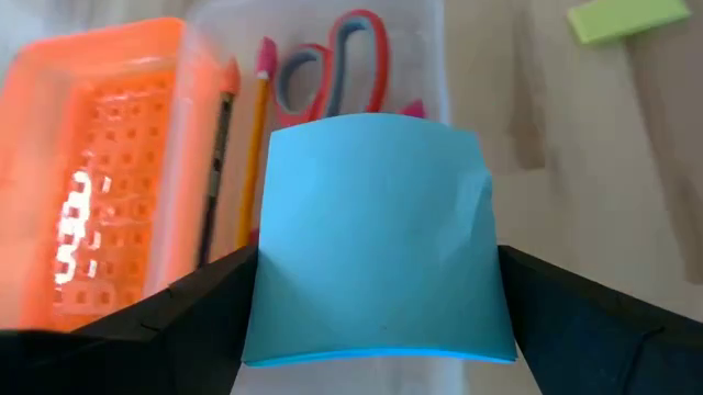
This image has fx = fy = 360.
Given the wooden pencil at (x=255, y=144), is the light-blue square notepad at (x=374, y=235) left or right of it in the image?
A. left B. right
B
The light-blue square notepad at (x=374, y=235) stays put while the wooden pencil at (x=255, y=144) is moved to it. Is that move closer to the camera or farther from the camera?
A. closer B. farther
A
Based on this camera view, which vertical direction (up or down) moves the gripper toward the wooden pencil at (x=255, y=144)?
A. up B. down
A
Should the gripper go down or up in the frame to widen its gap from the light-blue square notepad at (x=374, y=235)?
A. down B. up
A
